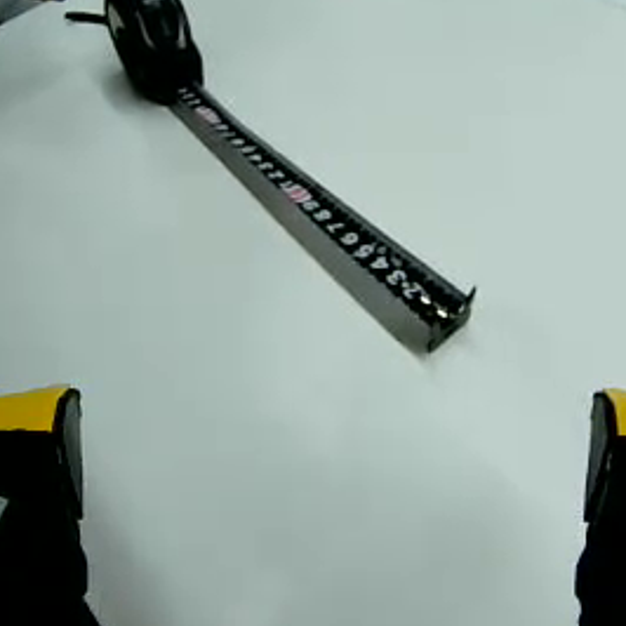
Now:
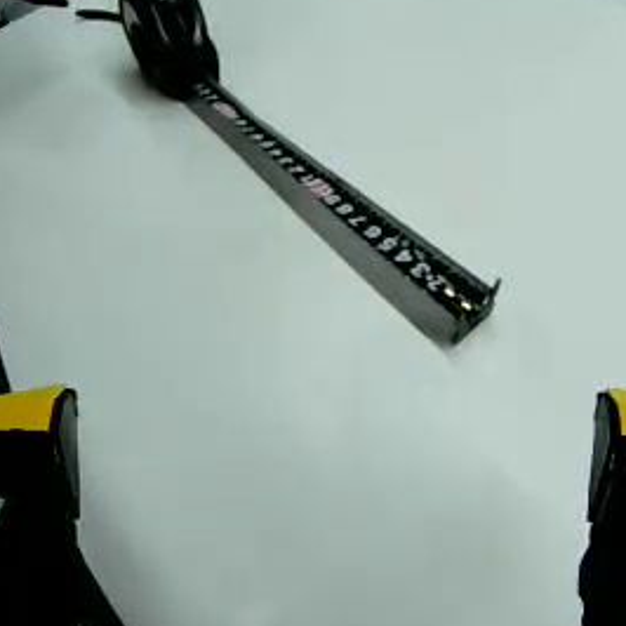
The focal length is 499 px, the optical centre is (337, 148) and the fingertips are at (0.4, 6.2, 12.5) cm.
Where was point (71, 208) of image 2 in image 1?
[57, 210]
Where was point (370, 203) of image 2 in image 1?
[348, 209]
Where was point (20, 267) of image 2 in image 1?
[12, 266]
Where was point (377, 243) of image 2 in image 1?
[354, 250]
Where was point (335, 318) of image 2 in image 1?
[316, 323]
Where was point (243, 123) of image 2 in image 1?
[225, 128]
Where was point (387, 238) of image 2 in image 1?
[363, 245]
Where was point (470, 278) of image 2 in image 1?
[446, 286]
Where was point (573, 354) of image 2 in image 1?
[554, 360]
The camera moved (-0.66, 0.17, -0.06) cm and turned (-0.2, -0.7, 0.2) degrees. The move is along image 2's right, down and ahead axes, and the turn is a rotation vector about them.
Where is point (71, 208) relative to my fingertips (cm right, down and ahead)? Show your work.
In image 1: (57, 210)
Lens distortion: too large to triangulate
Depth by eye ≈ 26.8 cm
Right of the camera ≈ -15.9 cm
Down from the camera ≈ 3.6 cm
Offset = (right, down, depth) − fingertips = (-15.9, 3.6, 26.8) − (0.4, 6.2, 12.5) = (-16.3, -2.6, 14.3) cm
Would closing now pinch that exact spot? no
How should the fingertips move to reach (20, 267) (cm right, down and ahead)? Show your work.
In image 1: (12, 266)
Lens distortion: too large to triangulate
Depth by eye ≈ 23.4 cm
Right of the camera ≈ -17.8 cm
Down from the camera ≈ 6.7 cm
Offset = (right, down, depth) − fingertips = (-17.8, 6.7, 23.4) − (0.4, 6.2, 12.5) = (-18.2, 0.5, 10.9) cm
Would closing now pinch that exact spot? no
